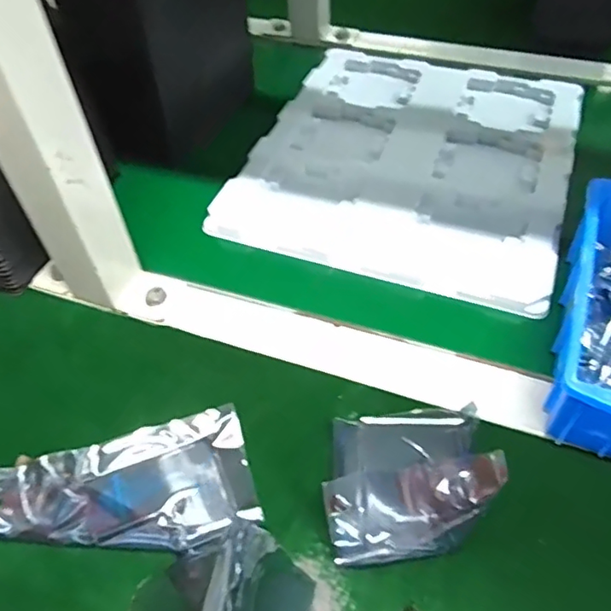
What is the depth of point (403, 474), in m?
0.29
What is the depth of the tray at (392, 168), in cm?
53.0
